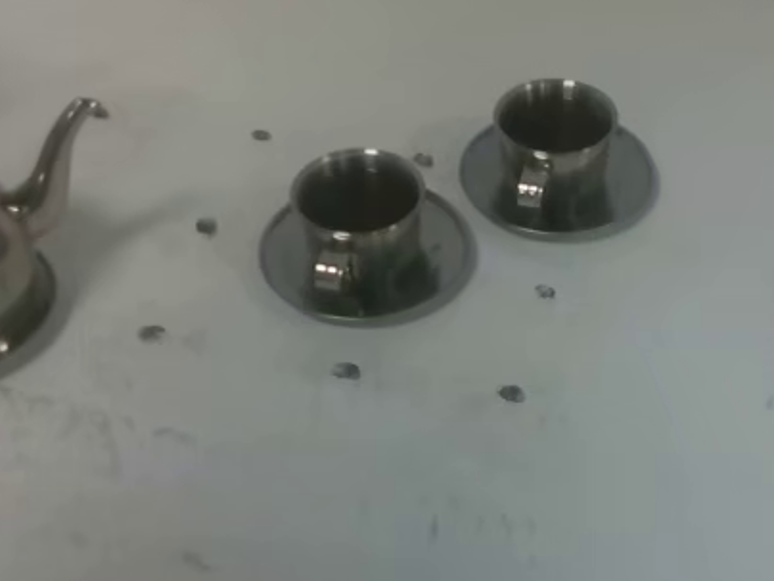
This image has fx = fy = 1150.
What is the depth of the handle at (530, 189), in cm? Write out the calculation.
Physical size ≈ 2.3 cm
Edges: (525, 207), (540, 160)
Size in the image = √((540 - 525)² + (207 - 160)²) = 49 px
Distance = focal length × physical size / size in the image = 1150 × 2.3 / 49 = 54.0 cm
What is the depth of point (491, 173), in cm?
54.7
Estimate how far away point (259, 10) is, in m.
0.67
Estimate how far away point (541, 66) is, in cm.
63.2
